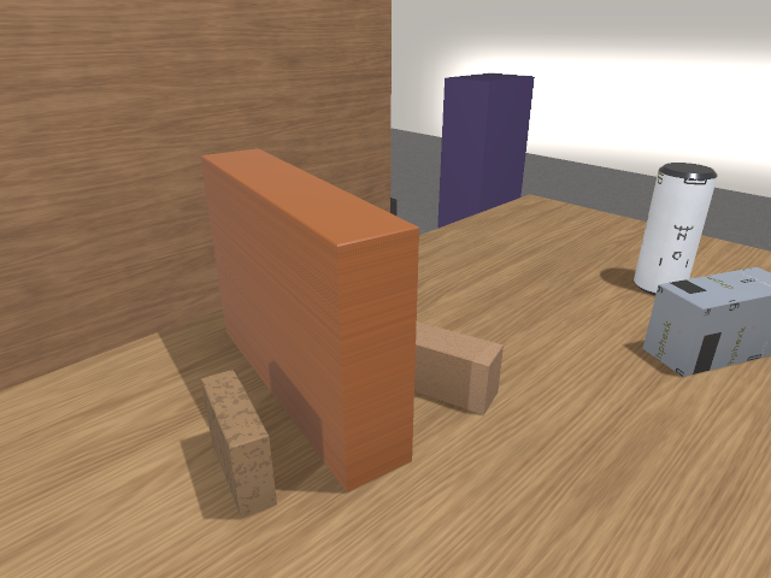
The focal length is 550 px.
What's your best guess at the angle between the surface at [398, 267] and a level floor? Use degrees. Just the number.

90

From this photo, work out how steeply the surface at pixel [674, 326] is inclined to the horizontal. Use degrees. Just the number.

90

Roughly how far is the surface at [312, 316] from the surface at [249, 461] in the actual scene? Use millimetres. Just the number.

90

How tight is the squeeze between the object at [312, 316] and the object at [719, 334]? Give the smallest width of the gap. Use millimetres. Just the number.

249

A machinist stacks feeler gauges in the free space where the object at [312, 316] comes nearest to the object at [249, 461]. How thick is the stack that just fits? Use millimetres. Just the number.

35

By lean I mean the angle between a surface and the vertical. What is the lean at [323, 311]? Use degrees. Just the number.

0

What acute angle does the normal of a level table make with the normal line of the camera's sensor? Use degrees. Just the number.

64

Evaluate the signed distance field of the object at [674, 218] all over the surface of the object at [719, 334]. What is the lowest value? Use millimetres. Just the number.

69

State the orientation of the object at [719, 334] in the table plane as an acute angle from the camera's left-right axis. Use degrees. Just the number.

19

